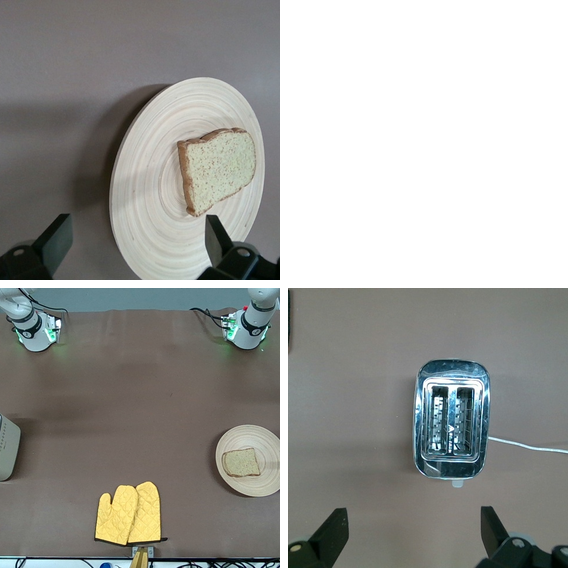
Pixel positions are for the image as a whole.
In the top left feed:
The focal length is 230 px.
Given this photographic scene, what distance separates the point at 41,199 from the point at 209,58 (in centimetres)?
32.1

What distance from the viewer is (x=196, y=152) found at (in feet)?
1.047

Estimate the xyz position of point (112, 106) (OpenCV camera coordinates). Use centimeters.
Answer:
(-3.4, -4.1, 28.0)

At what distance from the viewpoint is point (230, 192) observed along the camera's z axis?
1.174 ft

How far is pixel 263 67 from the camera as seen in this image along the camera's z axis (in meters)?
0.456

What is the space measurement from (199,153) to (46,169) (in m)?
0.201

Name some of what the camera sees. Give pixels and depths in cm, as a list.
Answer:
- square brown speckled toast slice (218,169): 34.1 cm
- brown table (40,88): 23.6 cm
- round light-wood plate (157,192): 30.7 cm

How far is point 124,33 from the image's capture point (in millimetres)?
282

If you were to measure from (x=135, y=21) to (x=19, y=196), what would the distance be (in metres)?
0.243

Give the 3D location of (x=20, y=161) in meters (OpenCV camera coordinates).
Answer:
(-0.119, 0.021, 0.230)

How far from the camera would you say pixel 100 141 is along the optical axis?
274 mm

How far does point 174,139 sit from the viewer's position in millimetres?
316

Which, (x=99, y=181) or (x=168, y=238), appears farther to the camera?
(x=168, y=238)

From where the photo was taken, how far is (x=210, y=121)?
343mm

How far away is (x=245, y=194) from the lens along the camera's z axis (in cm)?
38.4

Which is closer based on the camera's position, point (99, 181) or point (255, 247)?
point (99, 181)

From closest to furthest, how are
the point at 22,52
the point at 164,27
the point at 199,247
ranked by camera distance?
the point at 22,52, the point at 164,27, the point at 199,247

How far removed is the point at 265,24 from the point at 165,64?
0.287 m
